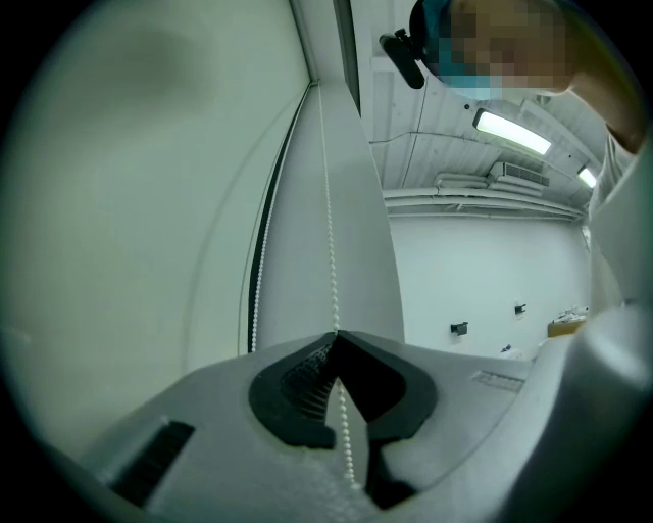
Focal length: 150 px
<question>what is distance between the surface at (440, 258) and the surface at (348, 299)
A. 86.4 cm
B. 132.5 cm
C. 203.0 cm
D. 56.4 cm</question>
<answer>C</answer>
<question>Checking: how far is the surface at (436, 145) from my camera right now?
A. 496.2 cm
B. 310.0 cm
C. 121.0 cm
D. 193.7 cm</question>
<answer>C</answer>
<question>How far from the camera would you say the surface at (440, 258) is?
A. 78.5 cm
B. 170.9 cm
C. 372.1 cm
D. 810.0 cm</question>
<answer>B</answer>
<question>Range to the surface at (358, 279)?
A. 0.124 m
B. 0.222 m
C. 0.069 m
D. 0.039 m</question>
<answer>B</answer>
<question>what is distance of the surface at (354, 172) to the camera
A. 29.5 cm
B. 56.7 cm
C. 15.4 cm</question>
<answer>A</answer>
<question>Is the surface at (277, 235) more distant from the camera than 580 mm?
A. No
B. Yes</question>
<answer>A</answer>
